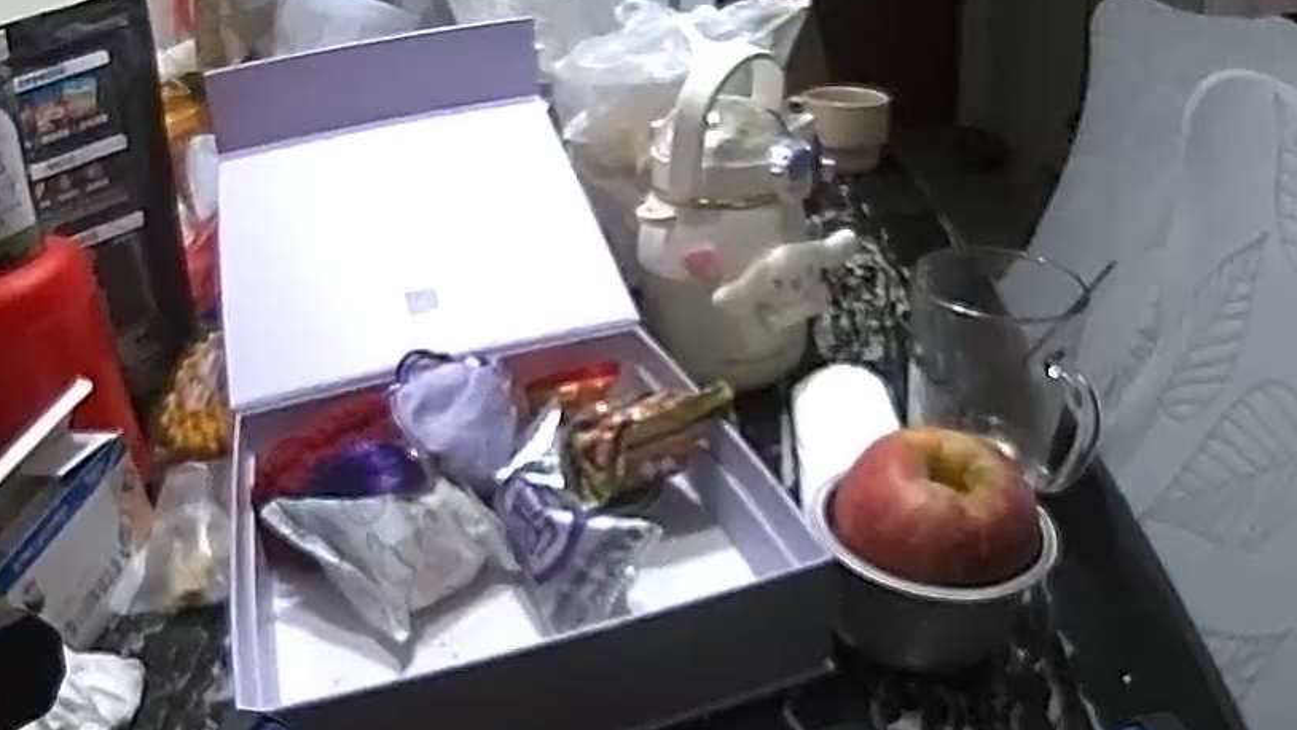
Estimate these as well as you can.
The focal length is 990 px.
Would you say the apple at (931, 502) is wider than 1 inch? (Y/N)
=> Y.
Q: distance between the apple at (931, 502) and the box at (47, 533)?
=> 14.6 inches.
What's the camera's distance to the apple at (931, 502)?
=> 13.5 inches.
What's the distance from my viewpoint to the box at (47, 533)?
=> 14.2 inches.
